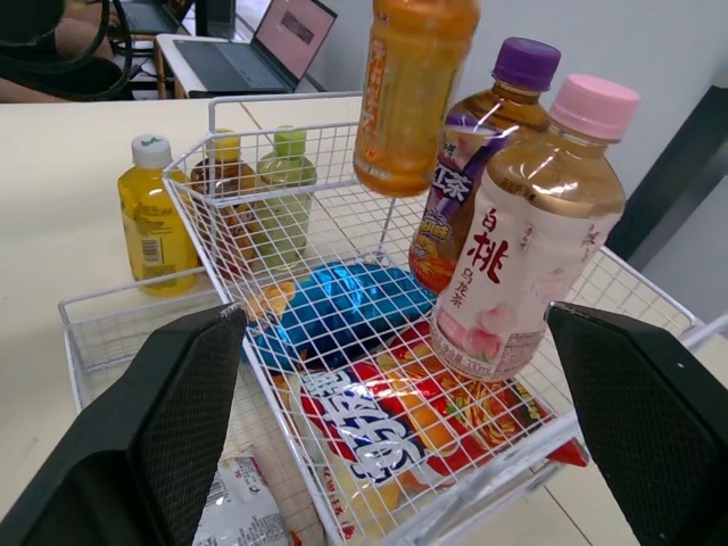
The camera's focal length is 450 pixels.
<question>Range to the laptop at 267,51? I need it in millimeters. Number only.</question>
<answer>1167</answer>
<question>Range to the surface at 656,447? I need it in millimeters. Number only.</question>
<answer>67</answer>
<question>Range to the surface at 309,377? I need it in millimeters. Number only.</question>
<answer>312</answer>
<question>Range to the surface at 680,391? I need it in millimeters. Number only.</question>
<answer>63</answer>
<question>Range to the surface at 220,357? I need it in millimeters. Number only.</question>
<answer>86</answer>
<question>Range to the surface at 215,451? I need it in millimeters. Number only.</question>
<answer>83</answer>
